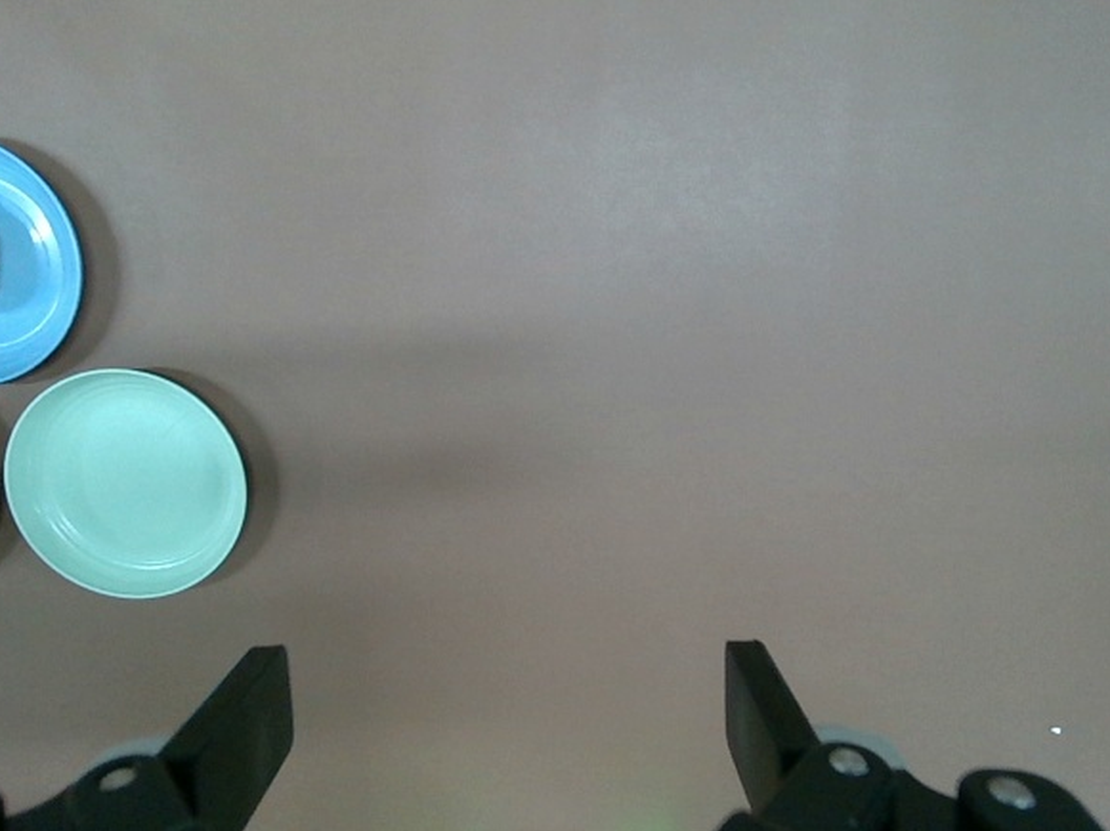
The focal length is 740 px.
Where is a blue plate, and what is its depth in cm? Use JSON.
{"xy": [35, 295], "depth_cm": 59.7}
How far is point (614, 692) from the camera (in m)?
0.672
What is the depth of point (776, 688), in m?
0.126
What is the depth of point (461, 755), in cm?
68.5
